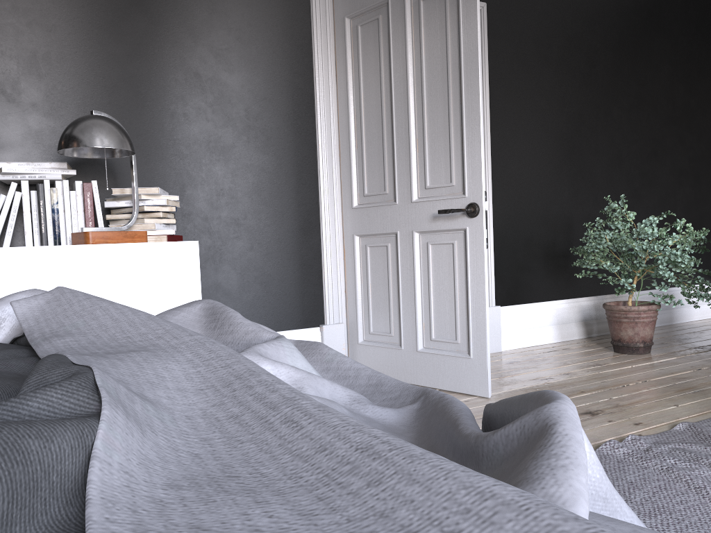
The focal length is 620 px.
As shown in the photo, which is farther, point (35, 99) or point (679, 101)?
point (679, 101)

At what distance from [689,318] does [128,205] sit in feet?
16.4

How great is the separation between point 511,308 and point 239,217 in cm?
220

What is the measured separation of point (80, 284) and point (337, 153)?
6.08 ft

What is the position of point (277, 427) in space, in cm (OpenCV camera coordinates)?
(-6, 12, 49)

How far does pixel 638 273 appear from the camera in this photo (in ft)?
14.1

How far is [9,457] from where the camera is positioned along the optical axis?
29 cm

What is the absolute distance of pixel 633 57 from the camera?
5.23m

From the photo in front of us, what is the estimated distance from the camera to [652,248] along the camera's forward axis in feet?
13.0

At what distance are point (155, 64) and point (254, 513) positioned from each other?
345cm

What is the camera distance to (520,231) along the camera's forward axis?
4670mm

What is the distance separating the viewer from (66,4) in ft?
10.3

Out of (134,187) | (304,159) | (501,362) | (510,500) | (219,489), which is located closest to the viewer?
(510,500)

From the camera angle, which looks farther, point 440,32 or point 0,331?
point 440,32

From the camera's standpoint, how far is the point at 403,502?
1.07ft

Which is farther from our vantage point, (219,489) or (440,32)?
(440,32)

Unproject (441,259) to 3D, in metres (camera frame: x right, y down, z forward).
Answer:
(0.48, -0.11, 3.40)

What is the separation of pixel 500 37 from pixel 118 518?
4.77 metres

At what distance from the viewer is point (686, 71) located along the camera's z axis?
5.58 m

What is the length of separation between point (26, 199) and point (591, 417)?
9.07 feet

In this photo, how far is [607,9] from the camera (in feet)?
16.6

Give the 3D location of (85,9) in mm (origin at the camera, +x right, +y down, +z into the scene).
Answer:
(-1396, -1395, 3186)

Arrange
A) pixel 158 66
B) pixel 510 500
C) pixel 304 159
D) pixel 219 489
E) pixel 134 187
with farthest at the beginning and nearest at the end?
1. pixel 304 159
2. pixel 158 66
3. pixel 134 187
4. pixel 219 489
5. pixel 510 500
